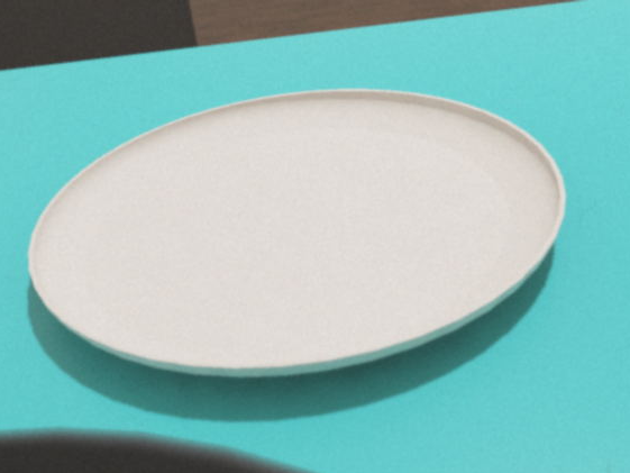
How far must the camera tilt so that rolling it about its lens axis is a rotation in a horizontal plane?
Approx. 58 deg

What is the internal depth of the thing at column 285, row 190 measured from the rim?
Approx. 0.012 m

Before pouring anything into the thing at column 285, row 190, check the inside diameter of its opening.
Approx. 0.187 m

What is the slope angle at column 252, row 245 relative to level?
Approx. 0 deg

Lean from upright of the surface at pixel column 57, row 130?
Approx. 90 deg

